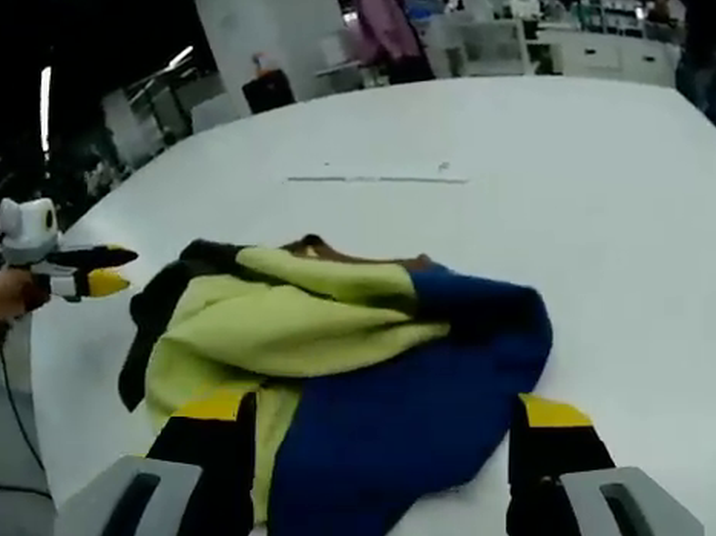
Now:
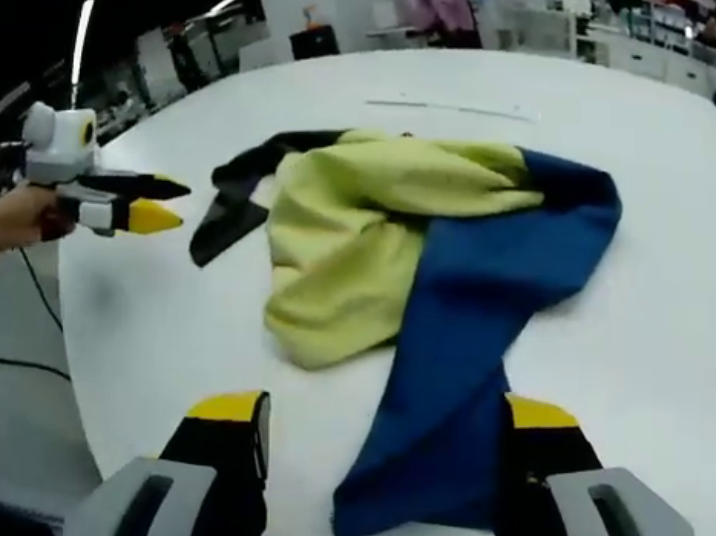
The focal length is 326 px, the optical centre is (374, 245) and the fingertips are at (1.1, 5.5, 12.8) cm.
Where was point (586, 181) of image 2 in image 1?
[504, 304]
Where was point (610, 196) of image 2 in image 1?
[538, 321]
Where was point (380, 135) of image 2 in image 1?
[272, 257]
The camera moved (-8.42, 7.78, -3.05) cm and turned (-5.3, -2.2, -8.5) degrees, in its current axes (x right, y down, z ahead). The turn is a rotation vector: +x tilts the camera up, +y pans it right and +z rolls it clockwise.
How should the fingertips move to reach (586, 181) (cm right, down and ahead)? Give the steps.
Match in image 1: (504, 304)
Lens distortion: too large to triangulate
Depth ≈ 20.7 cm
Right of the camera ≈ 16.2 cm
Down from the camera ≈ -4.9 cm
Offset = (right, down, depth) - fingertips = (16.2, -4.9, 20.7) - (1.1, 5.5, 12.8) = (15.1, -10.4, 7.9) cm
Between the fingers? no
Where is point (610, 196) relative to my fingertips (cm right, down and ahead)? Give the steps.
Match in image 1: (538, 321)
Lens distortion: too large to triangulate
Depth ≈ 19.8 cm
Right of the camera ≈ 18.0 cm
Down from the camera ≈ -3.7 cm
Offset = (right, down, depth) - fingertips = (18.0, -3.7, 19.8) - (1.1, 5.5, 12.8) = (16.9, -9.2, 7.0) cm
Between the fingers? no
